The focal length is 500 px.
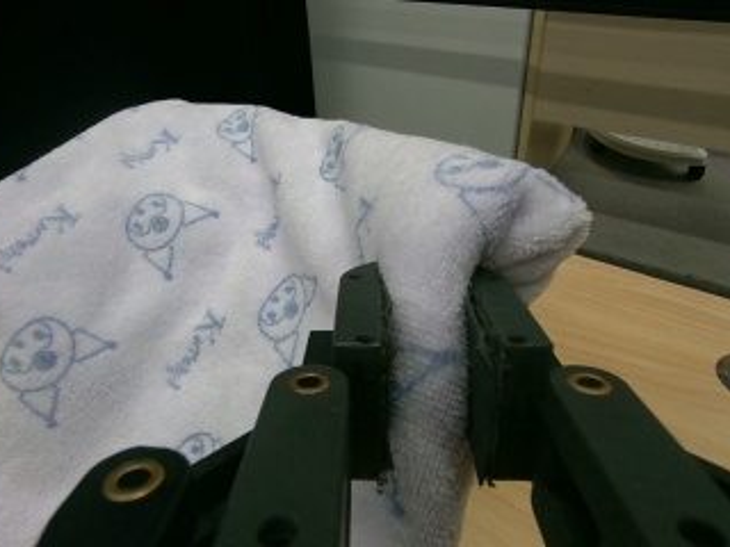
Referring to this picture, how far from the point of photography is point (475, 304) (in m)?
0.091

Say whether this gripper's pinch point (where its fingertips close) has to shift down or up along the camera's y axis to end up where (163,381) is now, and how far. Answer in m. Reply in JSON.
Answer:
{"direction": "down", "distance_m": 0.024}

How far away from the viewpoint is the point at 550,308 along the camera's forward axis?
0.417 m

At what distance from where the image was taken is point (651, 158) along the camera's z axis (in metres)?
1.608

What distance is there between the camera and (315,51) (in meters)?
1.414

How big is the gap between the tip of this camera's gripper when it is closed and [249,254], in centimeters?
6.6

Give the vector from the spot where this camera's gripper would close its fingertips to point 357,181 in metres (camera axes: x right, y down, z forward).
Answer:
(-0.013, -0.031, 0.018)

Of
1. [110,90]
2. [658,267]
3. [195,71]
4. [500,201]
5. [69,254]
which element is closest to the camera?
[500,201]

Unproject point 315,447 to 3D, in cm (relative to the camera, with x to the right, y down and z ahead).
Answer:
(-0.6, 2.0, 5.7)

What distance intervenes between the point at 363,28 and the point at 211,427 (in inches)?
54.77

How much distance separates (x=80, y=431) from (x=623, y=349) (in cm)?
36.8

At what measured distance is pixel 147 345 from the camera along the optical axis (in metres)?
0.144

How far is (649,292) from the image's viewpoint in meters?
0.423

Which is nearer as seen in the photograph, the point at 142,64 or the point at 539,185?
the point at 539,185

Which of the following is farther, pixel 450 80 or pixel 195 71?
pixel 450 80

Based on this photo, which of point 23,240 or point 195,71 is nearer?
point 23,240

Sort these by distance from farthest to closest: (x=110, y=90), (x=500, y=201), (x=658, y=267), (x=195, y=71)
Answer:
(x=658, y=267), (x=195, y=71), (x=110, y=90), (x=500, y=201)

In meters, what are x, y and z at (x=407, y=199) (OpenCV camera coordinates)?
(0.009, -0.015, 0.101)

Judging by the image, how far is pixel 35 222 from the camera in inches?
6.04

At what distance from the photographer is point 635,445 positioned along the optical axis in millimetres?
57

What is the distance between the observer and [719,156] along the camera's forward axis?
5.632 feet

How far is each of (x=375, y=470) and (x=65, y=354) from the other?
0.104 metres

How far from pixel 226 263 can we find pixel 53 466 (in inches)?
2.79

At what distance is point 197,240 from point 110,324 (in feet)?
0.119

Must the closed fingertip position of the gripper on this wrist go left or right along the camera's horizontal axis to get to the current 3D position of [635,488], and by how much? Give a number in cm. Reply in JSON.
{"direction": "right", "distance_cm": 1.7}

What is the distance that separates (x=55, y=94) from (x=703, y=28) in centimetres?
132.6

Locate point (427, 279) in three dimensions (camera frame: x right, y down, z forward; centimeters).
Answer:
(1.2, 0.1, 9.3)
